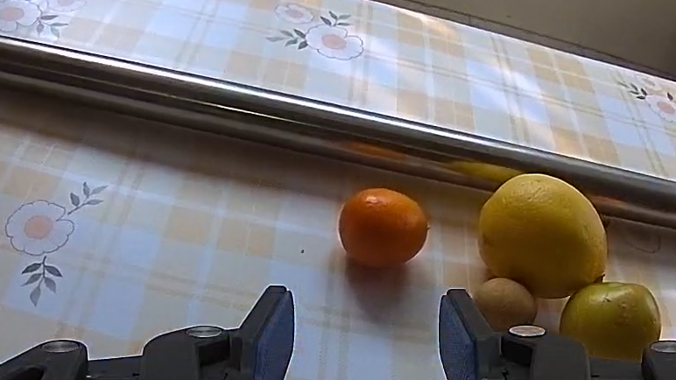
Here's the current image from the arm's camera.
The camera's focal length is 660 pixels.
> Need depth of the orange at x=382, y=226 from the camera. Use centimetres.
28.1 centimetres
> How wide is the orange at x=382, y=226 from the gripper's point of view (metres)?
0.040 metres
